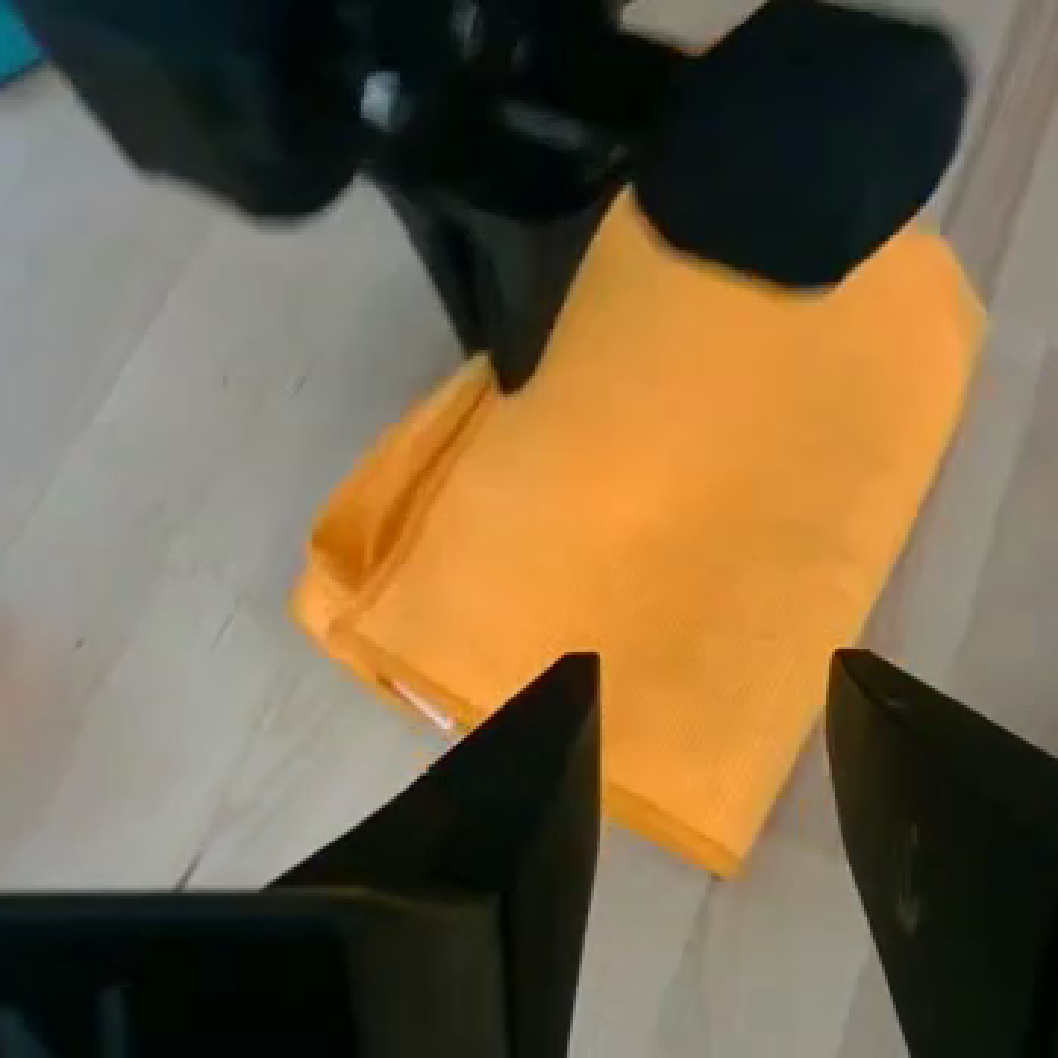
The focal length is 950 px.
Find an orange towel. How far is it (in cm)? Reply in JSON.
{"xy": [648, 512], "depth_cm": 28.8}
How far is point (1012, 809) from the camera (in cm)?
6.8
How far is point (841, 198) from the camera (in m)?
0.155
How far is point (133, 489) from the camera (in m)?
0.300
